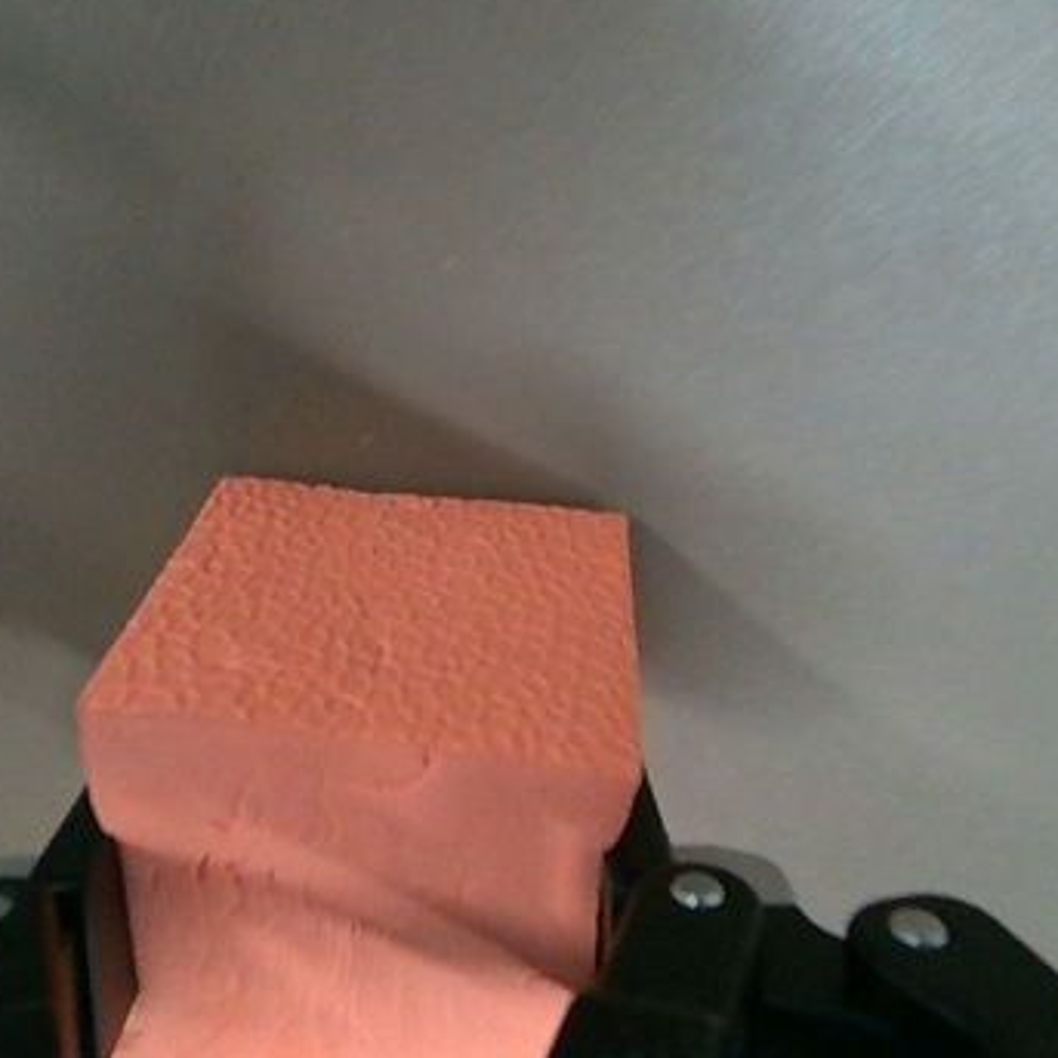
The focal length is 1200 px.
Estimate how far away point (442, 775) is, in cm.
12.3
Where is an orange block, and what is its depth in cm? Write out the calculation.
Position in the image: (362, 714)
Opposite edges: (94, 795), (633, 795)
Apparent span = 633 − 94 = 539 px
Physical span ≈ 5.8 cm
Depth = focal length × physical span ÷ apparent span = 1200 × 5.8 ÷ 539 = 12.9 cm
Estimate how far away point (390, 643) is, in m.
0.138
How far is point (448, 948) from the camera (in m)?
0.132
